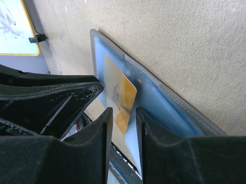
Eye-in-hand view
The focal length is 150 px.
<question>Please tell me whether the gold card @ [122, 95] or the spot at pixel [239, 116] is farther from the camera.</question>
<answer>The gold card @ [122, 95]</answer>
<question>If you stretched a string from the spot at pixel [239, 116] straight to the gold card @ [122, 95], how long would it be?</question>
<answer>Approximately 10 cm</answer>
<question>Along the viewing direction, how far away is the spot at pixel [163, 106]?</question>
<answer>Approximately 11 cm</answer>
<question>Which one's nearer, the spot at pixel [15, 70] or the spot at pixel [203, 130]?</question>
<answer>The spot at pixel [203, 130]</answer>
<question>How far away does the spot at pixel [181, 45] sit from the point where this was shot?</question>
<answer>Approximately 9 cm</answer>
<question>closer one? the spot at pixel [159, 48] / the spot at pixel [94, 82]</question>
<answer>The spot at pixel [159, 48]</answer>
<question>Could you tell me how far apart the spot at pixel [181, 45] and the spot at pixel [94, 82] really are?</question>
<answer>Approximately 11 cm</answer>
